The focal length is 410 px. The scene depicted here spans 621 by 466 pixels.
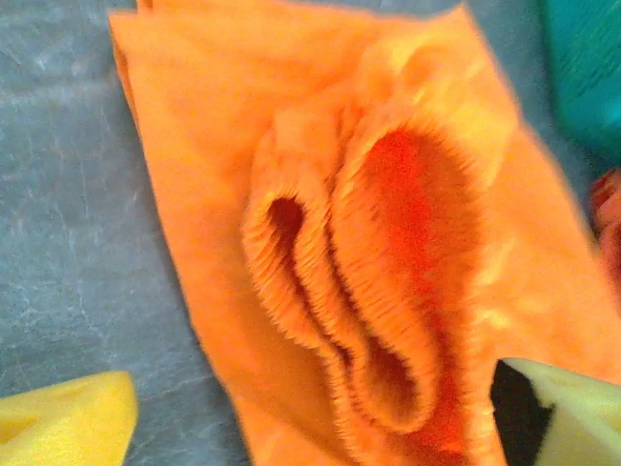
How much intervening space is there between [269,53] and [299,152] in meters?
0.075

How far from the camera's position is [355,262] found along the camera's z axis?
0.569 ft

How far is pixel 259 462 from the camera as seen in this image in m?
0.168

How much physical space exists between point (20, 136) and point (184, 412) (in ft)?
0.438

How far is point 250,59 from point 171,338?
0.469 ft

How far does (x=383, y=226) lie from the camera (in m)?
0.184

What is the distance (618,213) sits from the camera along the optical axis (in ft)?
1.263

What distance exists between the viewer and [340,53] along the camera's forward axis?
0.233 m

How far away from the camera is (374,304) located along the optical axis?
0.567 ft

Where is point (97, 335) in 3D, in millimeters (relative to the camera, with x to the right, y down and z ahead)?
(-86, 41, 164)

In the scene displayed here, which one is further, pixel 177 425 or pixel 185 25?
pixel 185 25

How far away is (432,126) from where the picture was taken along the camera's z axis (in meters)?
0.154

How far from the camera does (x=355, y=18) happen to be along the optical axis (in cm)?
24.7

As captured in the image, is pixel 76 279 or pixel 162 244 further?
pixel 162 244

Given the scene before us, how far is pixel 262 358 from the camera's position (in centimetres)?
18.3

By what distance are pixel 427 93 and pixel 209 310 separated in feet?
0.487

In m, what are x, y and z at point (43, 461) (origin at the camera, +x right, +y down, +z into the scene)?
(-0.042, 0.036, 0.065)

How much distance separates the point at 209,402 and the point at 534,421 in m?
0.139

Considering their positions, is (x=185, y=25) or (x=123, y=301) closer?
(x=123, y=301)

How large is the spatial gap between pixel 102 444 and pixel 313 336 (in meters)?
0.095

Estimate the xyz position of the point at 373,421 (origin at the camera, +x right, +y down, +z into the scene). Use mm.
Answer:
(27, 80, 176)
